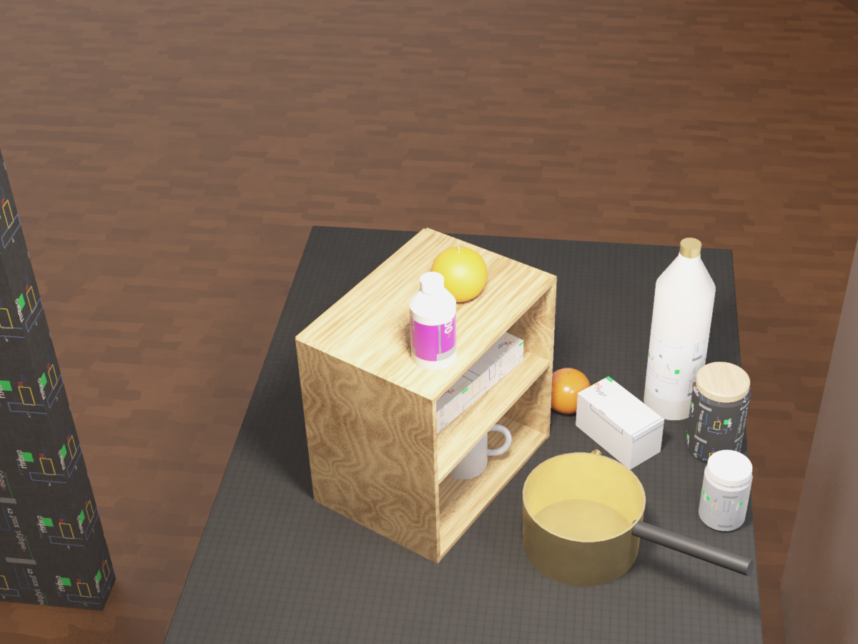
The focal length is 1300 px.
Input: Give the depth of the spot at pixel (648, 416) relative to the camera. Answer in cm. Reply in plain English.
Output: From the viewpoint of this photo, the spot at pixel (648, 416) is 196 centimeters away.
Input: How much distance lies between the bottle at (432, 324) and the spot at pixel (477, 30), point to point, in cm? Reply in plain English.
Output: Measured in 3D, the distance from the bottle at (432, 324) to the spot at pixel (477, 30) is 377 centimeters.
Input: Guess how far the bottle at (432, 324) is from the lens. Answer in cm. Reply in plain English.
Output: The bottle at (432, 324) sits 164 centimeters from the camera.
